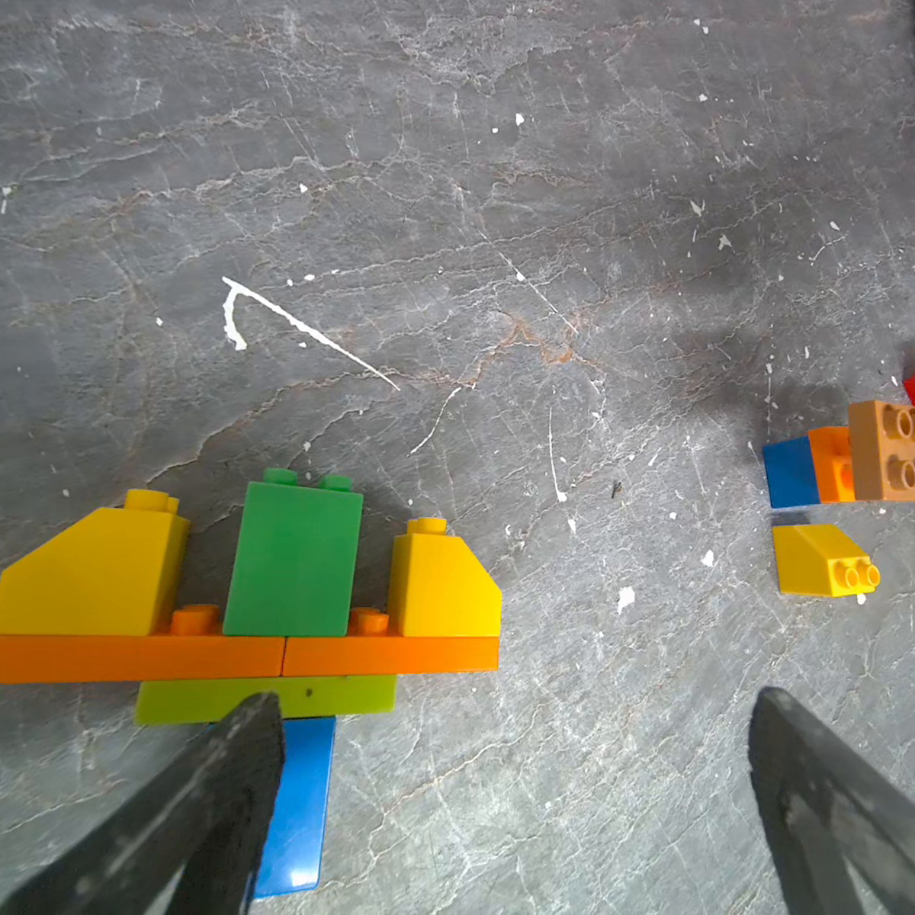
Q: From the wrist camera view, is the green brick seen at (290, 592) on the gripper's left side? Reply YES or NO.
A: YES
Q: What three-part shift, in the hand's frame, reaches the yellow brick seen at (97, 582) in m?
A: 0.100 left / 0.003 up / 0.033 forward
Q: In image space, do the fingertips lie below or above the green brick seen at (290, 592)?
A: below
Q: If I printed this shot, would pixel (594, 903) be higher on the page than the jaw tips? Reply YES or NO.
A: NO
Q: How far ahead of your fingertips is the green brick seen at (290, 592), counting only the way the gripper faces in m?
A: 0.044
